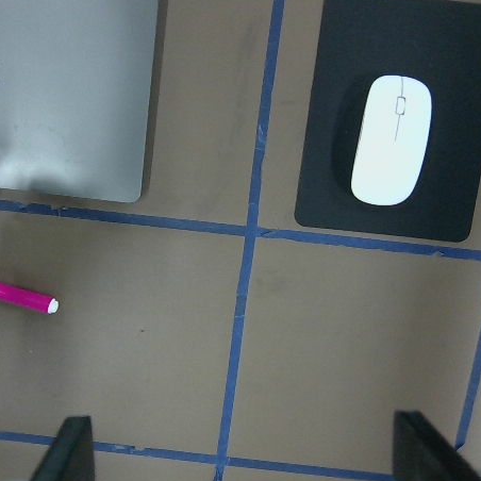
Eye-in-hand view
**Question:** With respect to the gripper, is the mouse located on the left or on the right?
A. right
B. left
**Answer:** A

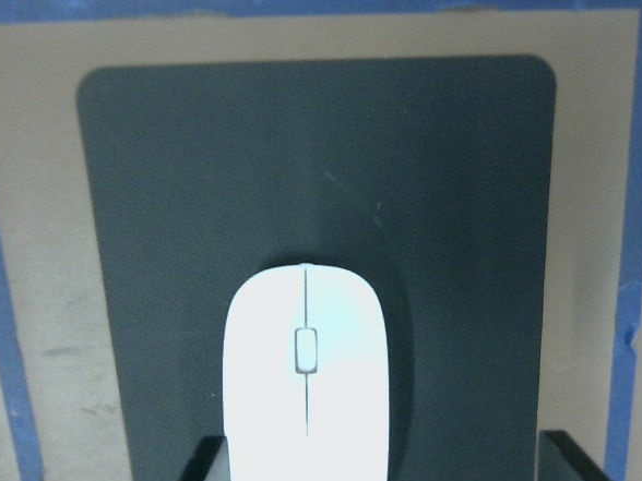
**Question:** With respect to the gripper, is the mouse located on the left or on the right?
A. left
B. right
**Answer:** A

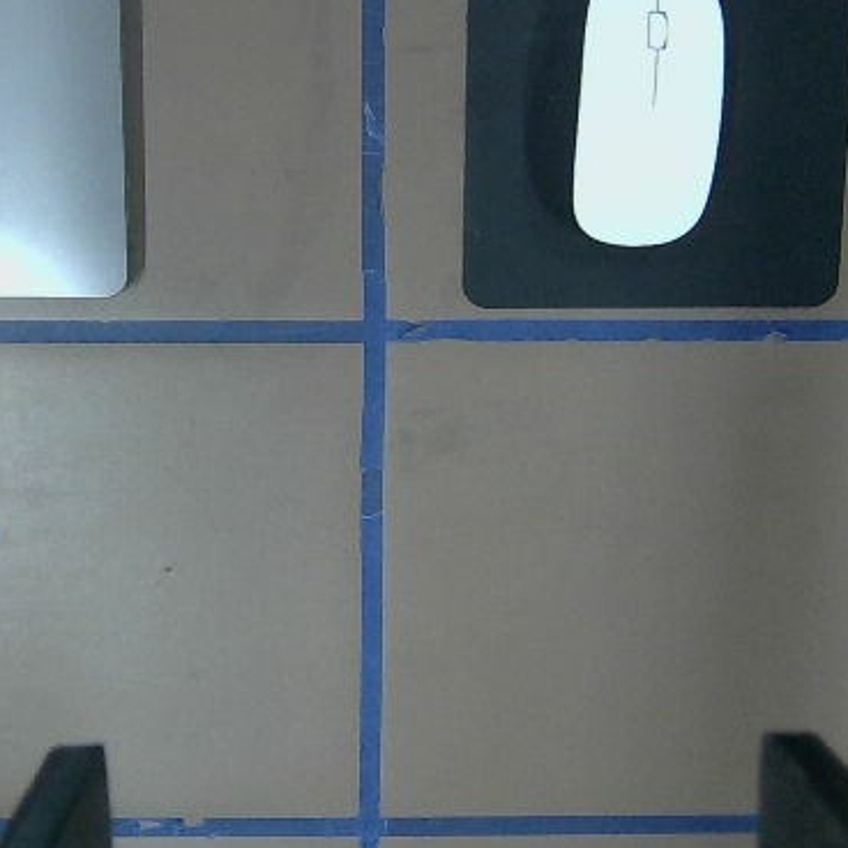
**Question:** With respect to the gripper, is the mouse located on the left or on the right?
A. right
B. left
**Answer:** A

